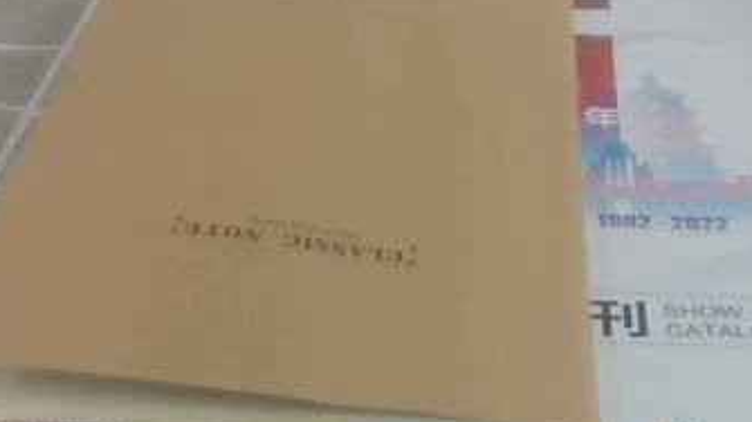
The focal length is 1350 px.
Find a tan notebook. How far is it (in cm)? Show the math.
Pixel: (286, 214)
Opposite edges: (12, 175), (579, 205)
Apparent span = sqrt((579 - 12)^2 + (205 - 175)^2) = 568 px
Physical span: about 13.9 cm
Distance from the camera = focal length * physical span / apparent span = 1350 * 13.9 / 568 = 33.0 cm
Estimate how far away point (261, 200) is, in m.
0.33
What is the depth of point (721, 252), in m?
0.33
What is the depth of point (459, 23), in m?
0.39
